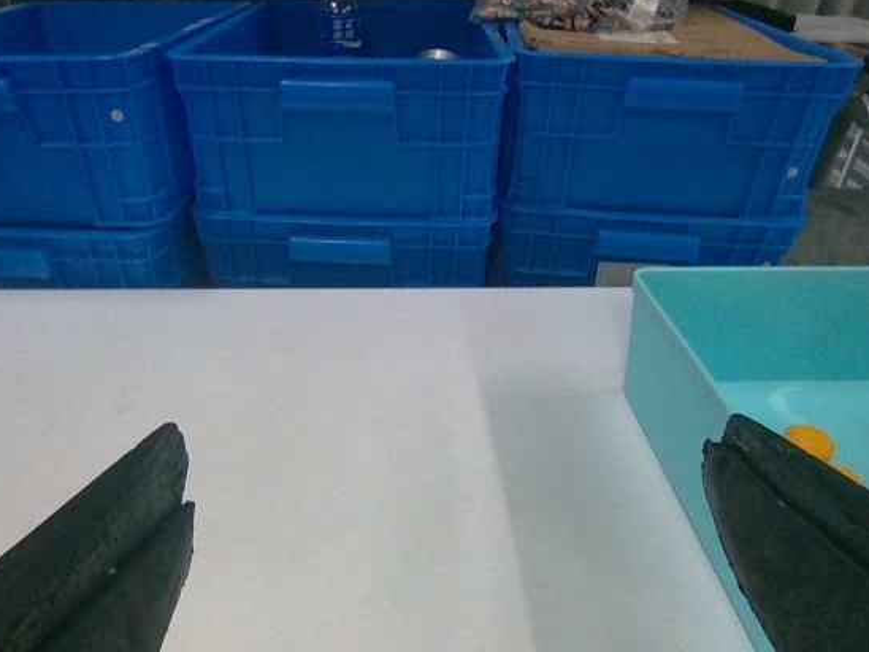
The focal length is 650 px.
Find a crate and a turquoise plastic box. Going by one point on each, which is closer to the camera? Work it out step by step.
Crate: pixel (389, 132), depth ≈ 60.1 cm
Turquoise plastic box: pixel (784, 375), depth ≈ 49.5 cm
Compare the depths: 49.5 < 60.1
Closer to the camera: turquoise plastic box
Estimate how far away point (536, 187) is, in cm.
66.6
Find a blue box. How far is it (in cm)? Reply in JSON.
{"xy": [608, 132], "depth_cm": 63.0}
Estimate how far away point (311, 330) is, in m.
0.567
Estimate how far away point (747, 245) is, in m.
0.673
